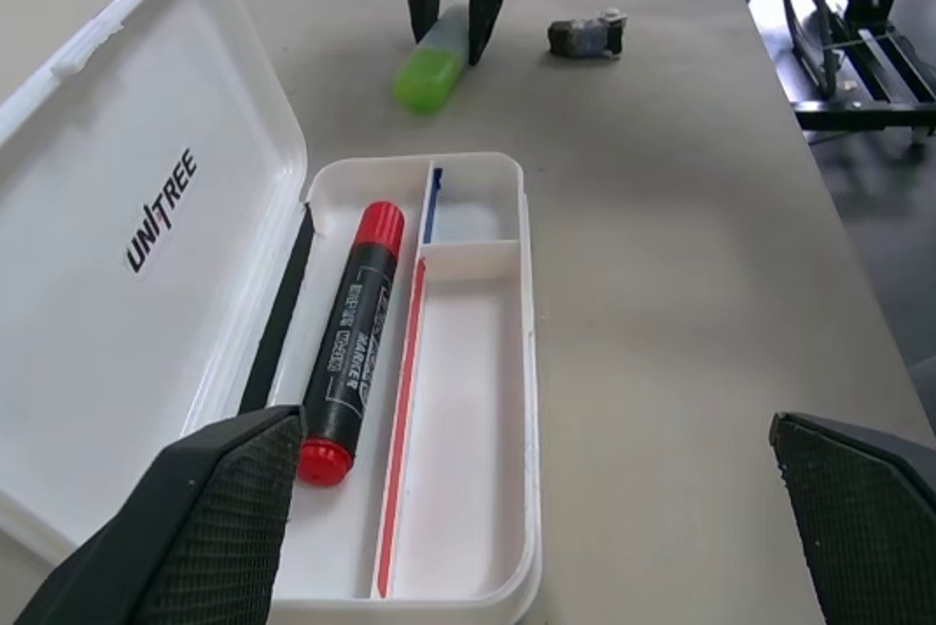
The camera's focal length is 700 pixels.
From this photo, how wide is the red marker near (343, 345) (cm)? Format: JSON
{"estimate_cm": 1.5}

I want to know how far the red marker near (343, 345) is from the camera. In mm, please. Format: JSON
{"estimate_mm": 184}

